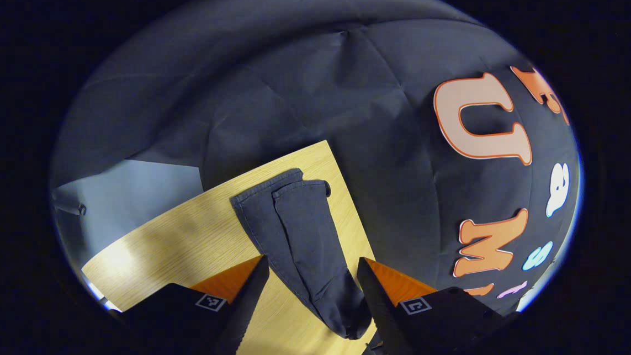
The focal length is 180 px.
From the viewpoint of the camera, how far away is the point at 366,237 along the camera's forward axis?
77.6cm

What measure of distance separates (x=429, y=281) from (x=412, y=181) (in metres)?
0.645

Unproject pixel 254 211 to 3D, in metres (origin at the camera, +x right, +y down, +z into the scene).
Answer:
(-0.114, 0.072, 0.312)

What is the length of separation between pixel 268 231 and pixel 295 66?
57.0cm

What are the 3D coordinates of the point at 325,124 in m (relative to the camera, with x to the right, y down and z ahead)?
(0.040, -0.232, 0.651)

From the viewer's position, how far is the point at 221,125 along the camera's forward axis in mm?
613

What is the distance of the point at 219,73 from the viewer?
0.407 m

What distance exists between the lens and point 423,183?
1.708 ft

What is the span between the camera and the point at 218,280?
0.085 metres

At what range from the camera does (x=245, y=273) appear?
10.2 centimetres

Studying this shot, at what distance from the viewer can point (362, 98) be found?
0.530 metres

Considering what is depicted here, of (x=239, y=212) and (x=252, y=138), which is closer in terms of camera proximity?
(x=239, y=212)

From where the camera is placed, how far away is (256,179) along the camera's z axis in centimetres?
35.0

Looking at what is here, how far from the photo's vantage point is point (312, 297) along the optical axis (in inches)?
13.30

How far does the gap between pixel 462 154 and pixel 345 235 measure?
1.659 feet

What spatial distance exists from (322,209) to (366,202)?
274 mm

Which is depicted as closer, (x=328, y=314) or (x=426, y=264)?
(x=328, y=314)

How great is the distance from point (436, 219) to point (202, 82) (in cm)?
95.9

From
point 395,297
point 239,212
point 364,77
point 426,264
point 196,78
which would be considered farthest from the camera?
point 426,264

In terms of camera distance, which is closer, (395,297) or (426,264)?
(395,297)

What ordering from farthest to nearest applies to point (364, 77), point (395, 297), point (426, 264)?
point (426, 264) > point (364, 77) > point (395, 297)

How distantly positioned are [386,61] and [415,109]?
0.195 m

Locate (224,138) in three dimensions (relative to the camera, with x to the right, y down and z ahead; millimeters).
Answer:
(-384, -193, 663)
